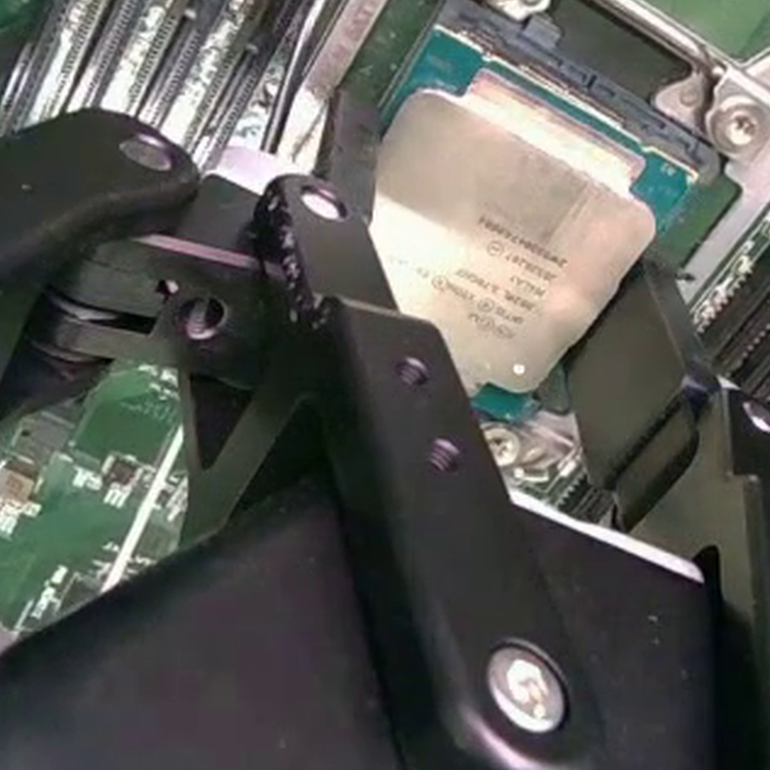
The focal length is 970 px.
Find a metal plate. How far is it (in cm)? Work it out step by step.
Location: (510, 225)
Edge pixels: (383, 149), (603, 306)
Size in pixels = √((603 - 383)² + (306 - 149)²) = 270 px
True size ≈ 4.1 cm
Distance = focal length · true size / size in pixels = 970 · 4.1 / 270 = 14.7 cm
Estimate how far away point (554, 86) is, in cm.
14.7
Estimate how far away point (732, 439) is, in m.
0.11
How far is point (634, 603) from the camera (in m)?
0.08
